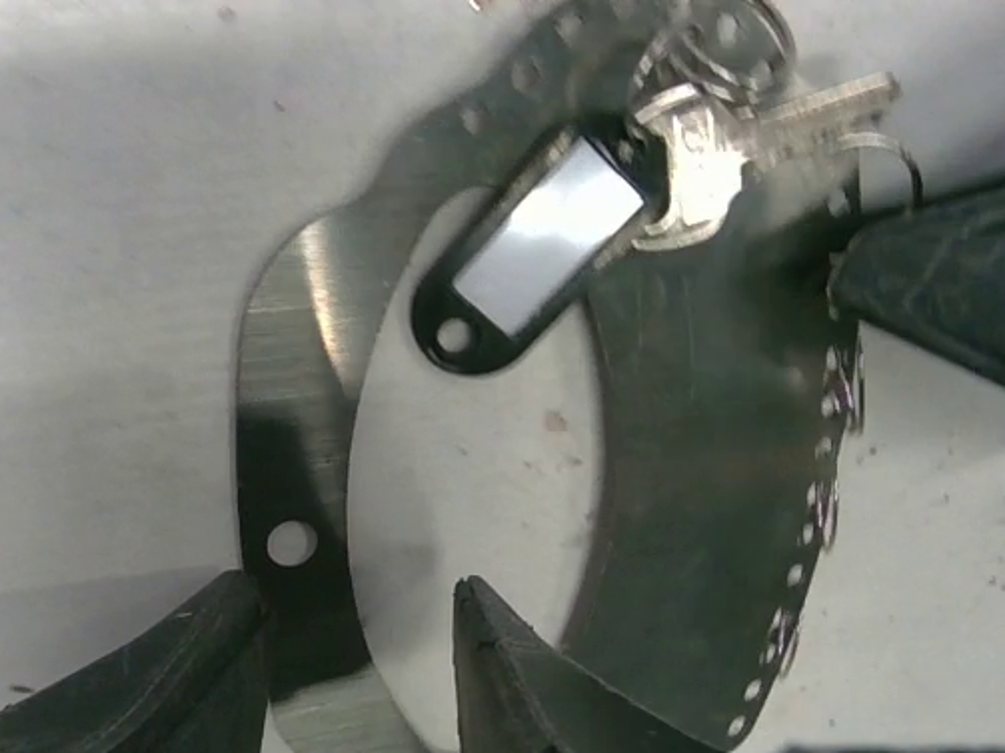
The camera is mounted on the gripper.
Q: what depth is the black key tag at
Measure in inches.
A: 5.7
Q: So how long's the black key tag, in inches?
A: 2.0
